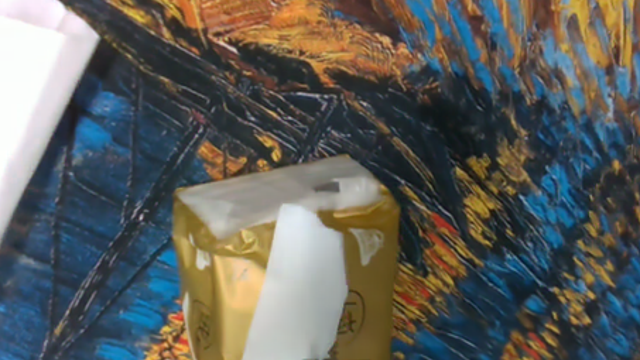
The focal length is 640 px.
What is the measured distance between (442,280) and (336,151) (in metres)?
0.12

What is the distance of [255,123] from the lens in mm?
291

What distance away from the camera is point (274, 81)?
28.8 cm

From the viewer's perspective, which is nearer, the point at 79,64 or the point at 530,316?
the point at 79,64

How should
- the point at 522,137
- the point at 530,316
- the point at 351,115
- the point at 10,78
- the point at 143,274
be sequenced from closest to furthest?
the point at 10,78
the point at 143,274
the point at 351,115
the point at 522,137
the point at 530,316

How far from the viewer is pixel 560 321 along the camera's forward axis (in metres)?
0.45

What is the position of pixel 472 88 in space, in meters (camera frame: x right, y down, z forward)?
(0.081, -0.049, 0.339)

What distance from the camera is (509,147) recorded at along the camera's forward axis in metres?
0.37

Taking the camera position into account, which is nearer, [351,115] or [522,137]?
[351,115]

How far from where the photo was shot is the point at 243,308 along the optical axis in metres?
0.25

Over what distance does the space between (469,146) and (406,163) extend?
40 mm

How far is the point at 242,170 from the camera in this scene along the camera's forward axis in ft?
0.97

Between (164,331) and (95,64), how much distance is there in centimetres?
13.0

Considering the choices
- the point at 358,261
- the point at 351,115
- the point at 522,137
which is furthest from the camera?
the point at 522,137

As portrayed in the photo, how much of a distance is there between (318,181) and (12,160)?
12.1 centimetres

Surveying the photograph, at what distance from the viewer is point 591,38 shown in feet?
1.21

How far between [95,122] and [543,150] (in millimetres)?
257

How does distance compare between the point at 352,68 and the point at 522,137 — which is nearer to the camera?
the point at 352,68

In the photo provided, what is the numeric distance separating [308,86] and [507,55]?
4.71 inches

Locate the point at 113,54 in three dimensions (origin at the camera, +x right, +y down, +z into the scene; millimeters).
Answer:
(-80, -49, 251)

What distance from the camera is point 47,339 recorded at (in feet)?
0.92

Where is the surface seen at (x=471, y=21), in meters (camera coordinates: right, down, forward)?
(0.077, -0.081, 0.327)

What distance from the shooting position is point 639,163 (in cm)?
43.1
